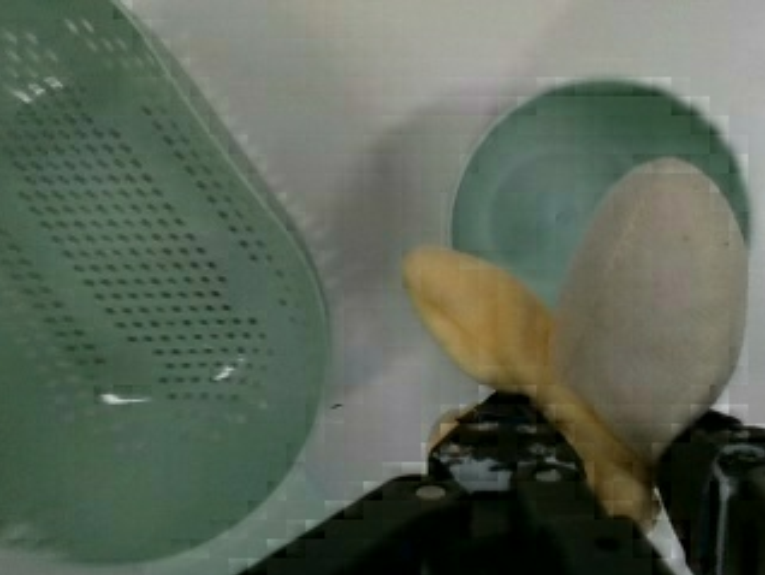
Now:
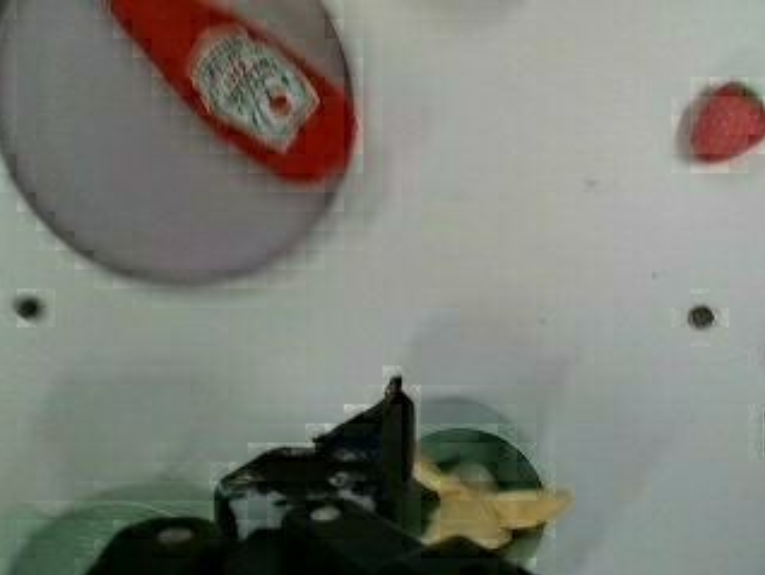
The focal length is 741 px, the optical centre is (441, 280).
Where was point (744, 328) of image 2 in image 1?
out of view
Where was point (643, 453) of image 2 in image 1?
out of view
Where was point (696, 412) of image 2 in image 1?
out of view
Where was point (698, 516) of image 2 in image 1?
out of view
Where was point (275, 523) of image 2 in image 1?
on the gripper
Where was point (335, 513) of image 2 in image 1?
on the gripper
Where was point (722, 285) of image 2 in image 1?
out of view
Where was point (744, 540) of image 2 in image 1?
out of view
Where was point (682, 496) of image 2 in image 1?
out of view
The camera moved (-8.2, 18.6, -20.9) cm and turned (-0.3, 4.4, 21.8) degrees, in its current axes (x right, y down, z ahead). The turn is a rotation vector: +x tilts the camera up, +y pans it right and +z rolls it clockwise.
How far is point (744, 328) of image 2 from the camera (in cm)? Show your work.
Match in image 1: out of view, so can't triangulate
Depth by eye ~ 54.2 cm
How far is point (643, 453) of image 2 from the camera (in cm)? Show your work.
Match in image 1: out of view, so can't triangulate
Depth by eye ~ 54.0 cm
